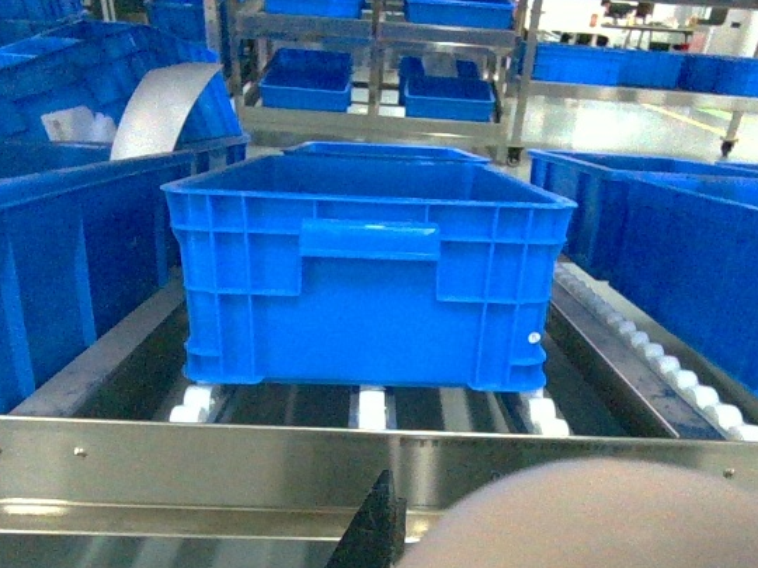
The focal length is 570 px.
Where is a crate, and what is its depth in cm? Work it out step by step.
Position in the image: (350, 271)
Edge pixels: (184, 267), (550, 276)
Size in the image = √((550 − 184)² + (276 − 267)²) = 366 px
True size ≈ 28.4 cm
Depth = focal length × true size / size in the image = 570 × 28.4 / 366 = 44.2 cm
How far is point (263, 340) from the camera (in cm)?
45.9
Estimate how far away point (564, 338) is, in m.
0.637
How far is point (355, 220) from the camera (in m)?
0.418
